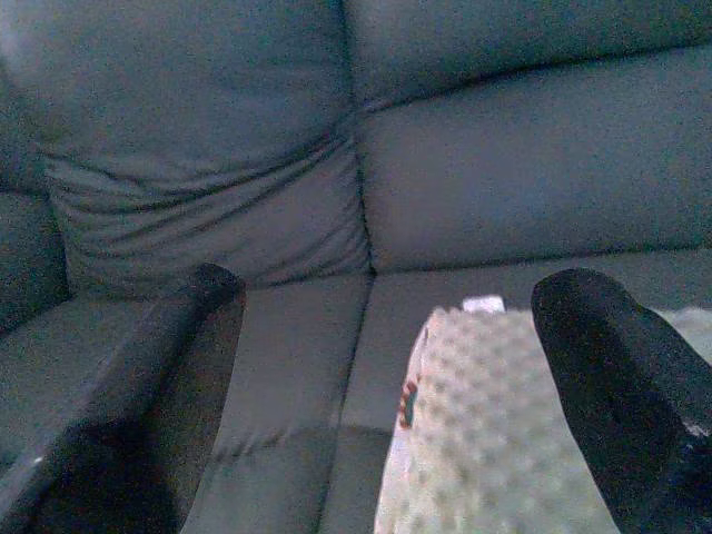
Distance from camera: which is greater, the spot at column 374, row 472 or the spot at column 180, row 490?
spot at column 374, row 472
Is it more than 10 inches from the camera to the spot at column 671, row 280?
yes
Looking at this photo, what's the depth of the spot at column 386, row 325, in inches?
21.7
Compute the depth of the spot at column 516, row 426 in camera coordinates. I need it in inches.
11.5
